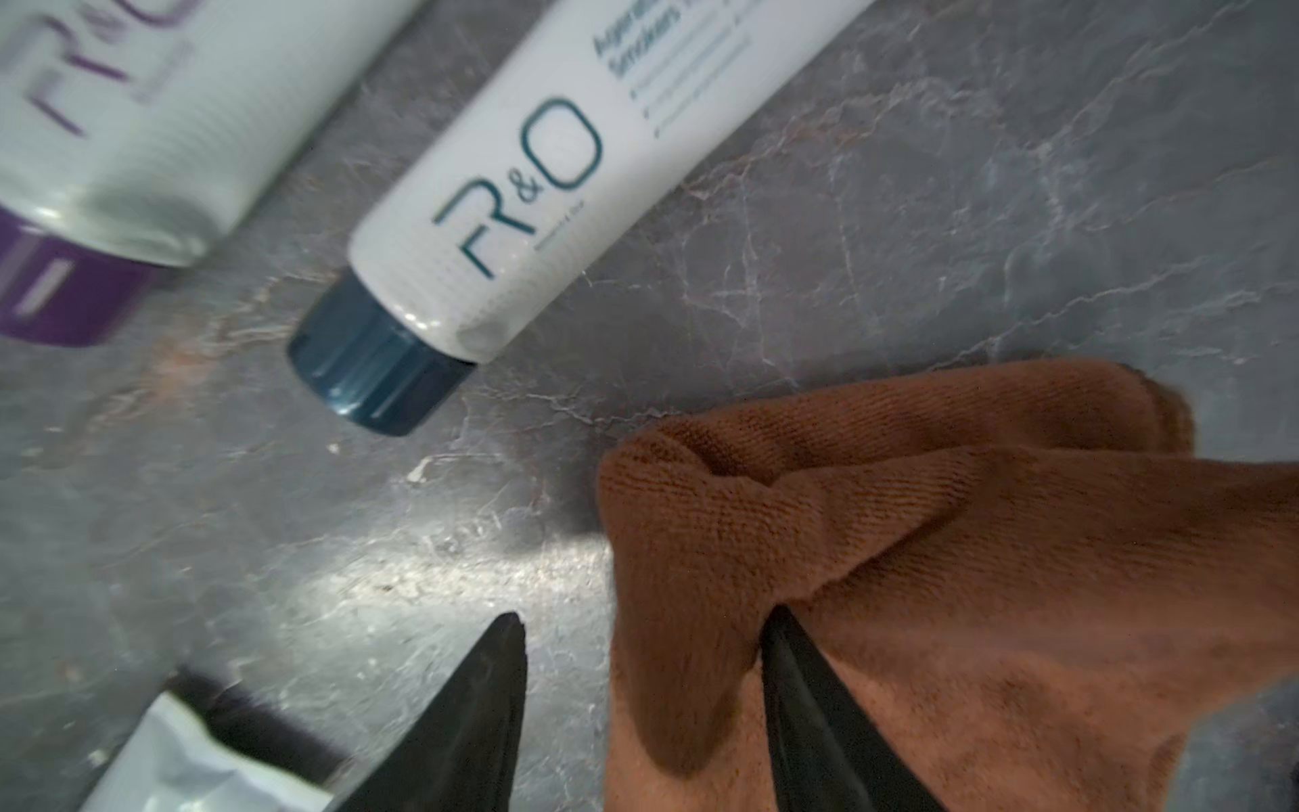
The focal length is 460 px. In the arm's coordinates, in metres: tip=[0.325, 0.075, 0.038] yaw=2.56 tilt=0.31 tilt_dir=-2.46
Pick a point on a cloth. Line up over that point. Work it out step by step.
Cloth: at (948, 562)
Spot straight below the gripper: (632, 580)
Error right in the image: about 0.058 m
Error up in the image: about 0.023 m
Image right, in the arm's axes = (cos(yaw), sin(yaw)) = (cos(2.56), sin(2.56)) = (-0.836, 0.549)
Image up, in the arm's axes = (-sin(yaw), cos(yaw)) = (-0.549, -0.836)
Move = error right * image right + error up * image up = 0.058 * (-0.836, 0.549) + 0.023 * (-0.549, -0.836) = (-0.061, 0.013) m
New position = tip + move = (0.325, 0.075) + (-0.061, 0.013) = (0.264, 0.088) m
Distance to move = sqrt((-0.061)^2 + 0.013^2) = 0.062 m
Lined up before the move (within 0.02 m)? 0.062 >= 0.02, so no
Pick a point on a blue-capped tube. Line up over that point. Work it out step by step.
Blue-capped tube: at (492, 176)
Spot straight below the gripper: (632, 580)
Error right in the image: about -0.026 m
Error up in the image: about 0.086 m
Image right, in the arm's axes = (cos(yaw), sin(yaw)) = (cos(2.56), sin(2.56)) = (-0.836, 0.549)
Image up, in the arm's axes = (-sin(yaw), cos(yaw)) = (-0.549, -0.836)
Move = error right * image right + error up * image up = -0.026 * (-0.836, 0.549) + 0.086 * (-0.549, -0.836) = (-0.025, -0.086) m
New position = tip + move = (0.325, 0.075) + (-0.025, -0.086) = (0.300, -0.011) m
Distance to move = sqrt((-0.025)^2 + (-0.086)^2) = 0.090 m
Lined up before the move (within 0.02 m)? 0.090 >= 0.02, so no
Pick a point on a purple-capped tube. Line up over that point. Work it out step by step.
Purple-capped tube: at (106, 141)
Spot straight below the gripper: (632, 580)
Error right in the image: about -0.083 m
Error up in the image: about 0.089 m
Image right, in the arm's axes = (cos(yaw), sin(yaw)) = (cos(2.56), sin(2.56)) = (-0.836, 0.549)
Image up, in the arm's axes = (-sin(yaw), cos(yaw)) = (-0.549, -0.836)
Move = error right * image right + error up * image up = -0.083 * (-0.836, 0.549) + 0.089 * (-0.549, -0.836) = (0.021, -0.120) m
New position = tip + move = (0.325, 0.075) + (0.021, -0.120) = (0.346, -0.045) m
Distance to move = sqrt(0.021^2 + (-0.120)^2) = 0.122 m
Lined up before the move (within 0.02 m)? 0.122 >= 0.02, so no
